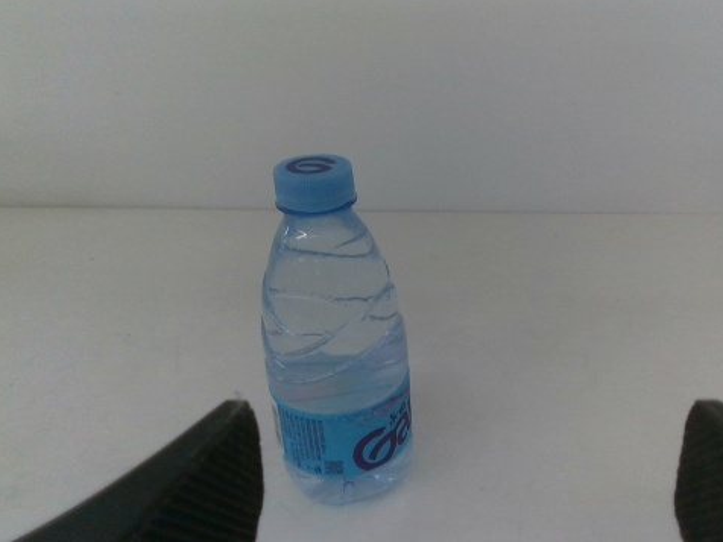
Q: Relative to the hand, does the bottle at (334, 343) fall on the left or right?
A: Left
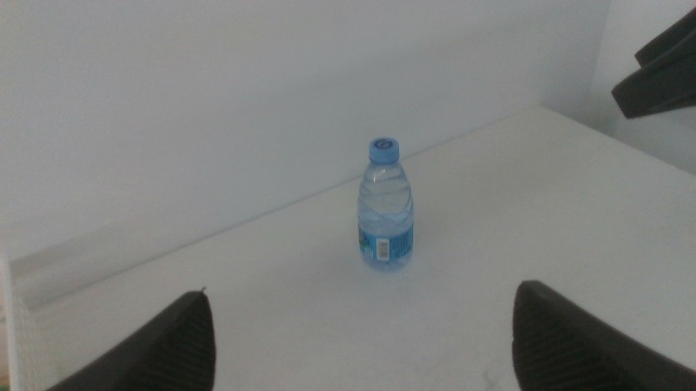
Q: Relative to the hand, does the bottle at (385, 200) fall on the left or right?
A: Right
